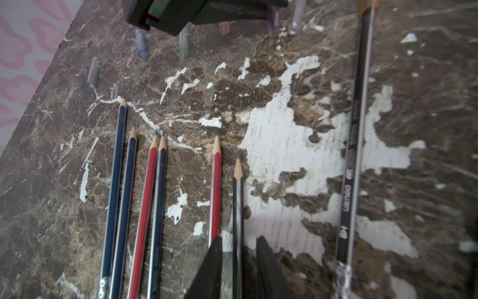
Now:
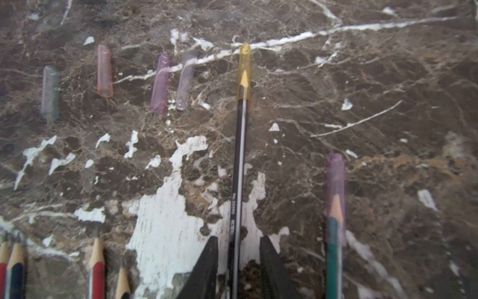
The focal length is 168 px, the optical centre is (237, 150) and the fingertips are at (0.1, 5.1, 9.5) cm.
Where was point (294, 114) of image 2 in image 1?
[443, 19]
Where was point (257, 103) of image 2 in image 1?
[385, 15]
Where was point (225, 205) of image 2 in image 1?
[339, 117]
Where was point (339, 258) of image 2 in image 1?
out of view
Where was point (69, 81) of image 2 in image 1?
[195, 28]
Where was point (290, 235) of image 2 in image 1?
[426, 149]
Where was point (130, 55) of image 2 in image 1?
out of view
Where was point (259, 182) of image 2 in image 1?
[383, 94]
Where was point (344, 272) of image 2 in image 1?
out of view
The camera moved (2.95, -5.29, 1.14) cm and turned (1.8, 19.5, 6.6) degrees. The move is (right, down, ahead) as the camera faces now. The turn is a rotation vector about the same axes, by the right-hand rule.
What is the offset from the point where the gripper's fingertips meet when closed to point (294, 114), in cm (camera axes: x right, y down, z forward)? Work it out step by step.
Same point in image 1: (443, 19)
Lens distortion: small
With the camera's turn undone = (443, 19) rotated by (-1.8, -19.5, -6.6) degrees = (326, 44)
Parallax in y = 44 - 114 = -70 px
Pixels from centre = 44 - 150 = -106 px
Depth = (focal length * move down - pixels from centre * move ahead) / parallax = (168 * (-5.29) - (-106) * 1.14) / (-70) = (-888.72 - (-120.84)) / (-70) = -767.88 / (-70) = 11.0 cm
Right of the camera ~ 3.8 cm
Down from the camera ~ -2.2 cm
From the fingertips = (right, down, depth) - fingertips = (3.8, -2.2, 11.0) - (0.1, 5.1, 9.5) = (3.7, -7.3, 1.5) cm
Is that point where the fingertips would close? no
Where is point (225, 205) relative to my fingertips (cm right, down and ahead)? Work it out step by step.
Same point in image 1: (339, 117)
Lens distortion: small
With the camera's turn undone = (339, 117) rotated by (-1.8, -19.5, -6.6) degrees = (268, 119)
Parallax in y = 119 - 205 = -86 px
Pixels from centre = 119 - 150 = -31 px
Depth = (focal length * move down - pixels from centre * move ahead) / parallax = (168 * (-5.29) - (-31) * 1.14) / (-86) = (-888.72 - (-35.34)) / (-86) = -853.38 / (-86) = 9.9 cm
Right of the camera ~ -0.7 cm
Down from the camera ~ 3.0 cm
From the fingertips = (right, down, depth) - fingertips = (-0.7, 3.0, 9.9) - (0.1, 5.1, 9.5) = (-0.8, -2.1, 0.4) cm
Is that point where the fingertips would close? maybe
